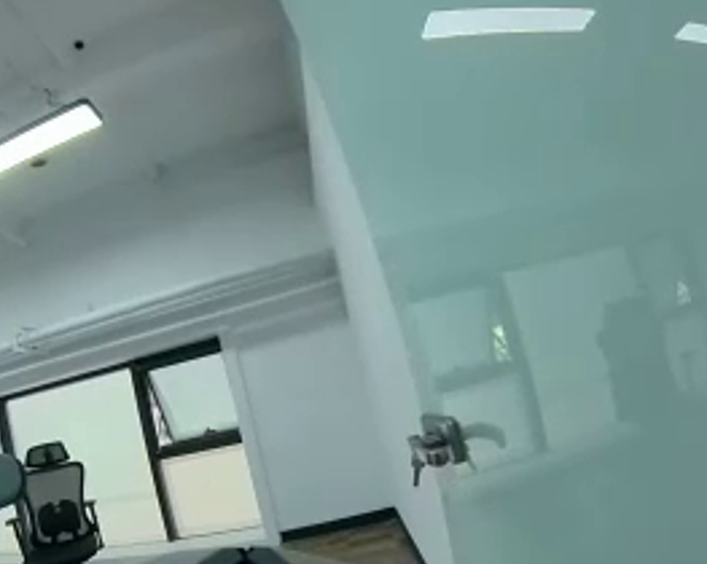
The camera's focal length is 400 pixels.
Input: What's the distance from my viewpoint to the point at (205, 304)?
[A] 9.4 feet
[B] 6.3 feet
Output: A
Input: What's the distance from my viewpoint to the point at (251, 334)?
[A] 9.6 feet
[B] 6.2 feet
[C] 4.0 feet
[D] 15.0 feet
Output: A
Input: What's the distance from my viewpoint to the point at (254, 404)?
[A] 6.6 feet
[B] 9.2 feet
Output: B
